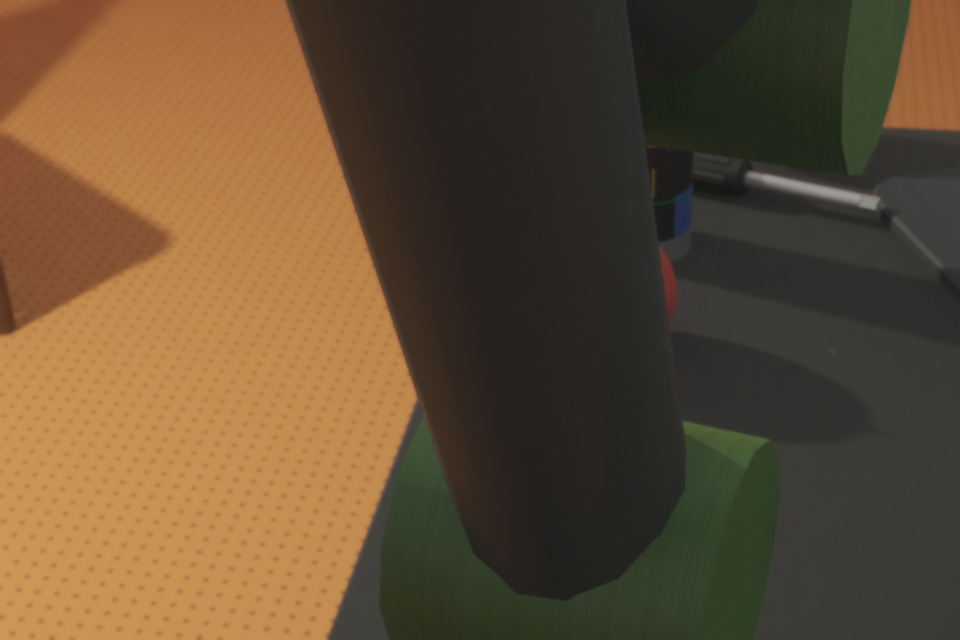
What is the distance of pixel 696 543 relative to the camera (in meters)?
0.49

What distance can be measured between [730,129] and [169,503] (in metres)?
1.62

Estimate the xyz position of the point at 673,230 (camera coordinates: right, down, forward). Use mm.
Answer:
(104, -48, 904)

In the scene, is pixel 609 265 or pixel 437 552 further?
pixel 437 552

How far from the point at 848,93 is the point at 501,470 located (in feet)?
0.44

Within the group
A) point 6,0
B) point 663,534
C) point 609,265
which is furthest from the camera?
point 6,0

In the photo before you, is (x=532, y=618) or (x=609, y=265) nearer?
(x=609, y=265)

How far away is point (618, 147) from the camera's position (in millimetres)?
381

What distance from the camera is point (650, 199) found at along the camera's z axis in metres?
0.42

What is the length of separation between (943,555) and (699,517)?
0.818 ft

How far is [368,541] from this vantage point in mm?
724

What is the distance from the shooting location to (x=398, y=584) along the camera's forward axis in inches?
20.54

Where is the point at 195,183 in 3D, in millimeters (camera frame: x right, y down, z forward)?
(-453, -217, 2680)

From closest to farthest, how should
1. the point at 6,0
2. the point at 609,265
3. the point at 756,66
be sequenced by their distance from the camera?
the point at 609,265 < the point at 756,66 < the point at 6,0

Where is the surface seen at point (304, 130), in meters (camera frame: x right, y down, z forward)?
(-0.295, -0.319, 2.831)

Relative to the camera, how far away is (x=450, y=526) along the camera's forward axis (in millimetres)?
513

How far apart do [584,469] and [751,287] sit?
1.505 ft

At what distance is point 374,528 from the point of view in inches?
28.79

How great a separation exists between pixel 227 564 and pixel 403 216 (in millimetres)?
1557

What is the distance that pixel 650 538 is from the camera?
0.49m

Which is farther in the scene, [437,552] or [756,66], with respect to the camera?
[437,552]

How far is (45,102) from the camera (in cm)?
296.9

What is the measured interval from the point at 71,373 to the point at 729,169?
4.746 feet
